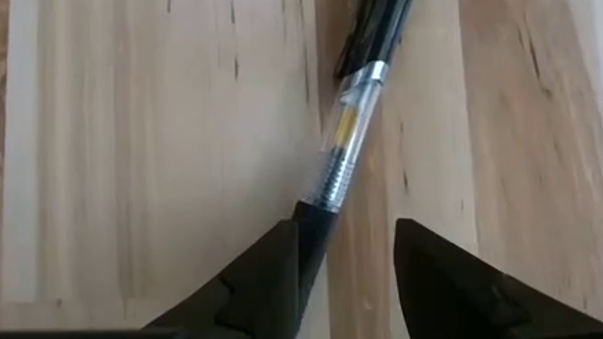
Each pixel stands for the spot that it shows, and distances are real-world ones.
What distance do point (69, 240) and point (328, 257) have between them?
0.07 metres

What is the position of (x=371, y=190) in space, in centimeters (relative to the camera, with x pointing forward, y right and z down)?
(12.8, 2.0, 0.6)

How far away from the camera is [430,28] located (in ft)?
0.44

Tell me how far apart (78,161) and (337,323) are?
0.09 meters

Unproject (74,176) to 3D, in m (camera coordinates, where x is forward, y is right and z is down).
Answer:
(0.124, -0.063, 0.002)

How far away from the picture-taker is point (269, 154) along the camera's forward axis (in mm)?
127

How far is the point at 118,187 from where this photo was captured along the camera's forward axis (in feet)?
0.41

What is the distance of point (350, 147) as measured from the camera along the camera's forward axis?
126 millimetres

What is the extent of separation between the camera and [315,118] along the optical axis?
0.13 m

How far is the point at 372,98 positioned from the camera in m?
0.13

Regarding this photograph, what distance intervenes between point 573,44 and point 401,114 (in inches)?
2.35

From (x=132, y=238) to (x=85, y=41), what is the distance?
0.190 feet

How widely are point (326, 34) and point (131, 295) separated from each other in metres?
0.09

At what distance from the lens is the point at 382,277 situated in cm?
12.5

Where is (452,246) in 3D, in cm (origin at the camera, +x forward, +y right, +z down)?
(8.7, 3.0, 1.5)

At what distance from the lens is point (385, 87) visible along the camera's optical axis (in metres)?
0.13

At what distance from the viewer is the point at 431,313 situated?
0.268ft

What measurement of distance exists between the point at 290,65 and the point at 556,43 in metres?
0.08
